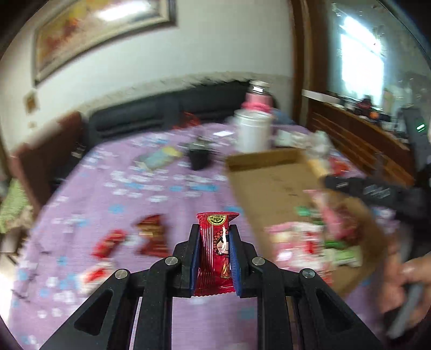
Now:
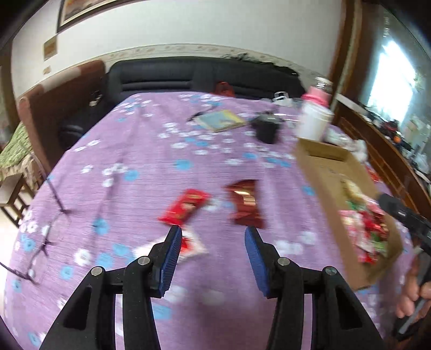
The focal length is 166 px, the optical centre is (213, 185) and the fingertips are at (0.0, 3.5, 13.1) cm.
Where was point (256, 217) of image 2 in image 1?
[157, 248]
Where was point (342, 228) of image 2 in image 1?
[268, 248]
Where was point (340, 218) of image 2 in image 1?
[267, 237]
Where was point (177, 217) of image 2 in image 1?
[100, 253]
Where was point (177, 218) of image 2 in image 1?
[100, 253]
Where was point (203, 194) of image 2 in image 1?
[124, 233]
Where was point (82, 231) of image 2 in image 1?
[52, 265]
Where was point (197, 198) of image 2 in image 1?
[118, 236]
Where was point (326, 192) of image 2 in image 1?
[249, 209]
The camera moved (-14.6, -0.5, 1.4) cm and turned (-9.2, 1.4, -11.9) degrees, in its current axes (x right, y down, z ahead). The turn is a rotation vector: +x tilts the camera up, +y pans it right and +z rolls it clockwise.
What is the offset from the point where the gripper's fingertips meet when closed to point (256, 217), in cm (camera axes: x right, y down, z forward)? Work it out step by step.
Same point in image 1: (157, 248)
Lens distortion: small
With the camera's turn undone = (157, 248) rotated by (9.2, -1.4, 11.9) degrees = (146, 207)
Parallax in x = 146 − 256 = -110 px
Pixels from centre = 146 − 213 = -67 px
Depth = (focal length × move right − pixels from centre × move ahead) ÷ parallax = (166 × (-14.6) − (-67) × 1.4) ÷ (-110) = (-2423.6 − (-93.8)) ÷ (-110) = -2329.8 ÷ (-110) = 21.2 cm
Right of the camera ≈ 5.8 cm
Down from the camera ≈ 4.2 cm
Offset = (right, down, depth) − fingertips = (5.8, 4.2, 21.2) − (0.0, 3.5, 13.1) = (5.8, 0.7, 8.1) cm
Between the fingers? no
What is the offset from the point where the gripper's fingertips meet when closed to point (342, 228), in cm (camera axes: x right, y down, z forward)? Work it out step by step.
Same point in image 1: (268, 248)
Lens distortion: too large to triangulate
Depth by eye ≈ 17.7 cm
Right of the camera ≈ 18.5 cm
Down from the camera ≈ 6.1 cm
Offset = (right, down, depth) − fingertips = (18.5, 6.1, 17.7) − (0.0, 3.5, 13.1) = (18.5, 2.6, 4.6) cm
Between the fingers? no
